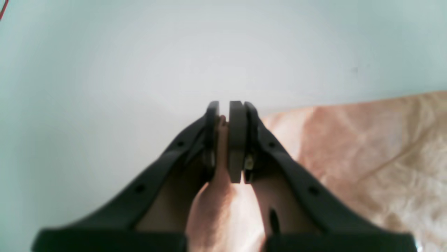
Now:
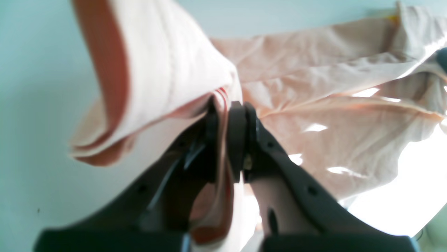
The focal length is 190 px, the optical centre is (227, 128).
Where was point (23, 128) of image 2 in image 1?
hidden
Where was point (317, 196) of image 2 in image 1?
on the gripper
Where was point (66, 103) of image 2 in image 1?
hidden
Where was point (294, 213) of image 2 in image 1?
on the gripper
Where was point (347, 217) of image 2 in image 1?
on the gripper
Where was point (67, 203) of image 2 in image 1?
out of view
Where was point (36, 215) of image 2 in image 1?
out of view
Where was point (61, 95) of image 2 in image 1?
hidden
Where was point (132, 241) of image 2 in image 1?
on the gripper
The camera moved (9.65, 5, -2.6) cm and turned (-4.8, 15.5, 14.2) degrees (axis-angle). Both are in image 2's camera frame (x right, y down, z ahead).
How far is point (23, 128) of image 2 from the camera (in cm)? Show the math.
In image 1: hidden, so can't triangulate
Estimated depth ≈ 17.3 cm
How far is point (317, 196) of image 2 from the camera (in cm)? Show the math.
In image 1: it moves with the camera, so can't triangulate
Estimated depth ≈ 6.0 cm
